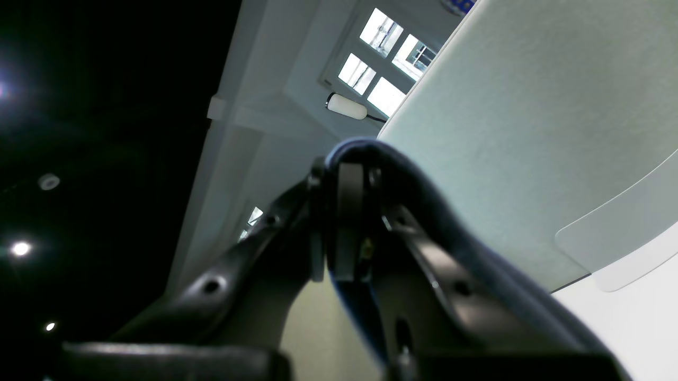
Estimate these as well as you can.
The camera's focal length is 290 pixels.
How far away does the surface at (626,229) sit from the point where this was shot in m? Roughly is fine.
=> The depth at the surface at (626,229) is 0.4 meters.
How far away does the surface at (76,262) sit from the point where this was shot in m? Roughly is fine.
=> The depth at the surface at (76,262) is 2.3 meters.
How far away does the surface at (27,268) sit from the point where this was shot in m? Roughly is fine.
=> The depth at the surface at (27,268) is 2.0 meters.
